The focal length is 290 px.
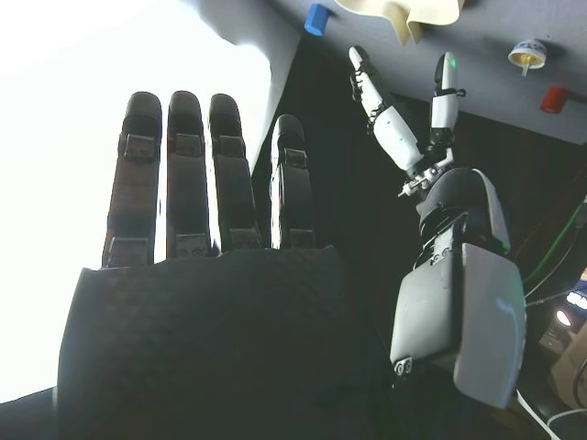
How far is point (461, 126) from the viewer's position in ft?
2.52

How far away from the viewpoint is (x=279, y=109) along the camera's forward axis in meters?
0.69

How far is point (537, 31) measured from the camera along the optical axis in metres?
0.35
